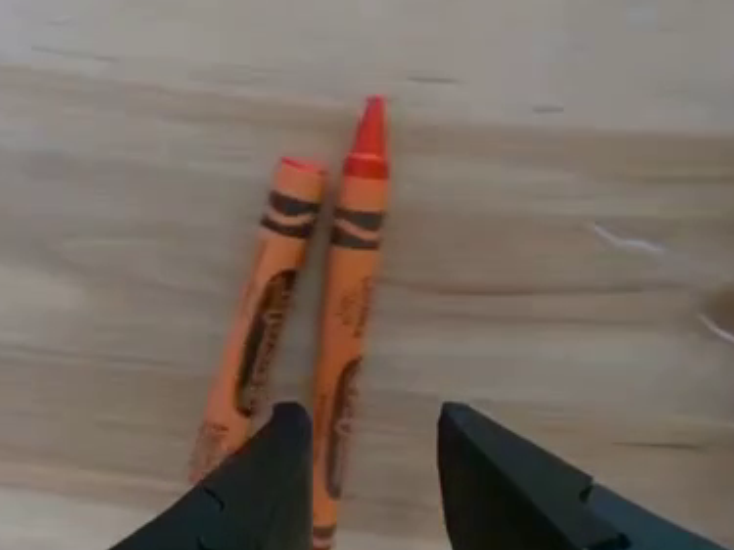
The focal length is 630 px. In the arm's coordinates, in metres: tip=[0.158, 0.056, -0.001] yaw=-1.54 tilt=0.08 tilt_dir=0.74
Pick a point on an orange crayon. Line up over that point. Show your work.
Orange crayon: pixel (288, 220)
Spot straight below the gripper: (383, 393)
Offset right in the image: about -0.017 m
Offset up in the image: about 0.035 m
Image right, in the arm's axes = (cos(yaw), sin(yaw)) = (cos(-1.54), sin(-1.54)) = (0.031, -1.000)
Image up, in the arm's axes = (-sin(yaw), cos(yaw)) = (1.000, 0.031)
Move = offset right * image right + offset up * image up = -0.017 * (0.031, -1.000) + 0.035 * (1.000, 0.031) = (0.034, 0.018) m
Target = tip + move = (0.158, 0.056) + (0.034, 0.018) = (0.192, 0.074) m
Length of the move = sqrt(0.034^2 + 0.018^2) = 0.038 m
Lined up before the move (within 0.02 m)? 0.038 >= 0.02, so no
